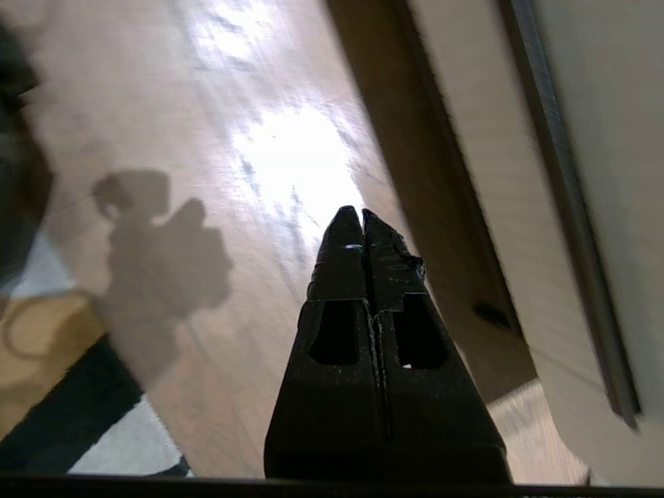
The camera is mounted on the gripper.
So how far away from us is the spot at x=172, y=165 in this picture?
0.518 m.
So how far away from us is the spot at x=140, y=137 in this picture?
0.506 m.
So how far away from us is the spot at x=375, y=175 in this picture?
0.573 m.
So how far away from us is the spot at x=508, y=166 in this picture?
0.398 m.
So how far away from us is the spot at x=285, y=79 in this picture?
0.531 m.
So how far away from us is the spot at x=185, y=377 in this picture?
0.559 m.
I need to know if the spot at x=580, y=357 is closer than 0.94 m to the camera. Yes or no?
Yes.
